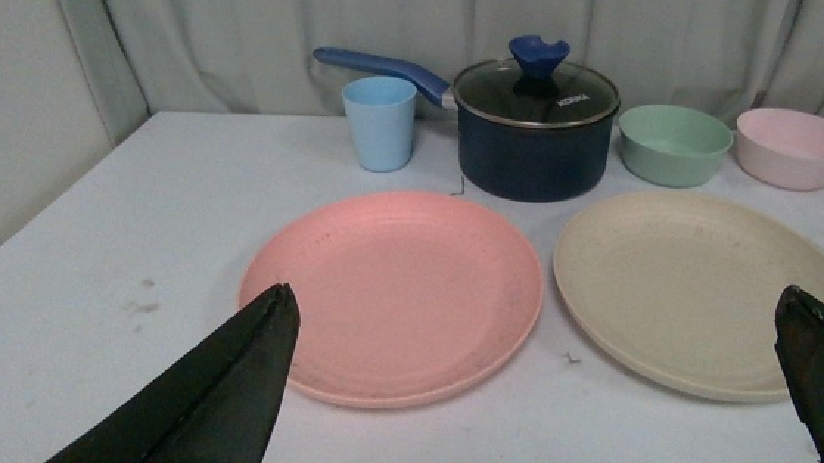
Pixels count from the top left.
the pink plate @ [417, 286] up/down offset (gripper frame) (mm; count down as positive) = 248
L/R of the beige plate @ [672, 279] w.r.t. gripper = right
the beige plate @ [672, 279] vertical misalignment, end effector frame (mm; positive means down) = 251
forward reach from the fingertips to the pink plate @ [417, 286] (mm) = 281
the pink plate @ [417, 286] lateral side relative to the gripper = left
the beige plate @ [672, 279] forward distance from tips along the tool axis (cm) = 29
